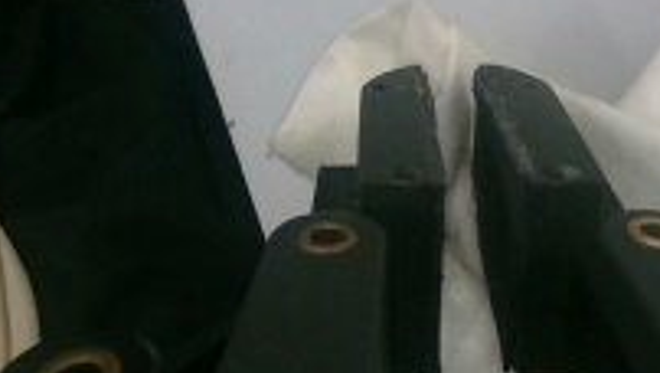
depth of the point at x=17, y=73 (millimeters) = 279
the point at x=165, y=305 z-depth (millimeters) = 221
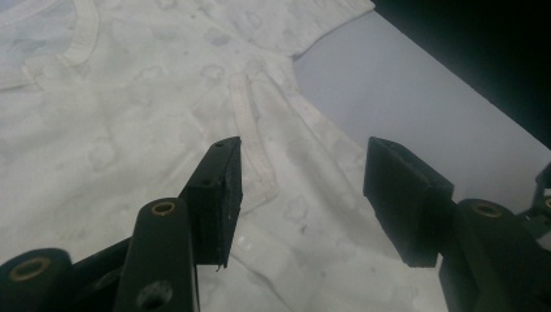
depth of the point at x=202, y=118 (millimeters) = 169
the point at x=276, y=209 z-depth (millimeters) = 164
